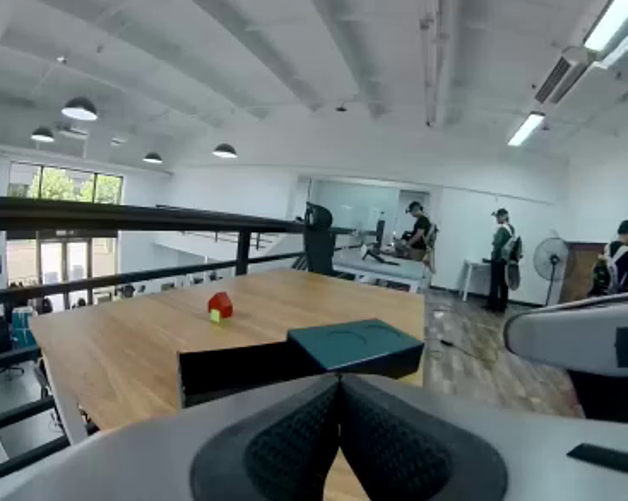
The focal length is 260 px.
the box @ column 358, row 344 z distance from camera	46 centimetres.
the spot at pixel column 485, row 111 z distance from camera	395 centimetres.
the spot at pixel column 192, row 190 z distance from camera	691 centimetres.
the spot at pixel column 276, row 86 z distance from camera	472 centimetres.
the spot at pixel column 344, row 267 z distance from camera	217 centimetres.
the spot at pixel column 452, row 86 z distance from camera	357 centimetres.
